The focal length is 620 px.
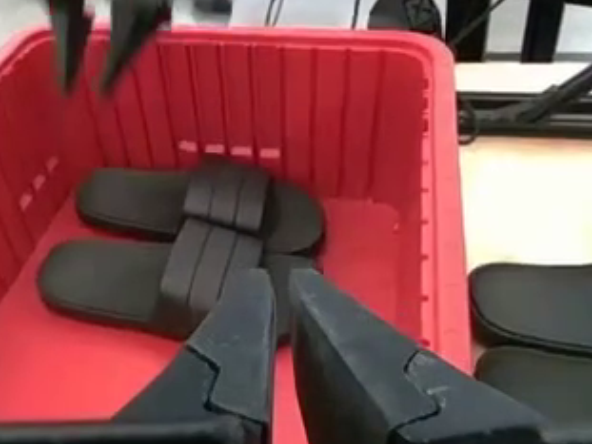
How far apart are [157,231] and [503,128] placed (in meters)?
0.446

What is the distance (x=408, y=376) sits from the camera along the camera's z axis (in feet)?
0.231

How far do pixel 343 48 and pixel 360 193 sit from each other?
0.172 meters

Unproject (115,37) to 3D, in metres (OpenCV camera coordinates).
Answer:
(-0.129, -0.132, 0.421)

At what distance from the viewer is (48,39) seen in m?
0.613

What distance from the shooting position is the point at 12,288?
608 mm

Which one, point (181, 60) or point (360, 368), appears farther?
point (181, 60)

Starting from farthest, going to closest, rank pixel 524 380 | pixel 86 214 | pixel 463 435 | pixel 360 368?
pixel 86 214
pixel 524 380
pixel 360 368
pixel 463 435

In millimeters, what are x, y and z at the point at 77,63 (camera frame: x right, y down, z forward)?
(-162, -117, 433)

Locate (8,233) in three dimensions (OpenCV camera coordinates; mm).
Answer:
(-290, 12, 592)

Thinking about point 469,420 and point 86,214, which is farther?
point 86,214

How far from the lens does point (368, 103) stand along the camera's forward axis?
23.98 inches

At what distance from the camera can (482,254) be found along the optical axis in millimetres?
652

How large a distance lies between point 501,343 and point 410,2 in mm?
385

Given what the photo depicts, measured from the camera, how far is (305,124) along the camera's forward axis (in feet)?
2.089

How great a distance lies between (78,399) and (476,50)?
2.870 feet

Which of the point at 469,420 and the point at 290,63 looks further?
the point at 290,63

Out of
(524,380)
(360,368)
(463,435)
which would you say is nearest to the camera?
(463,435)

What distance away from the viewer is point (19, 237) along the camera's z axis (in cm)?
61.2

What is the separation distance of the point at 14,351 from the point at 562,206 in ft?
1.901

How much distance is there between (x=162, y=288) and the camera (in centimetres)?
54.4

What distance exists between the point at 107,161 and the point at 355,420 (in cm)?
67.4

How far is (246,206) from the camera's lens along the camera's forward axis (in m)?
0.612
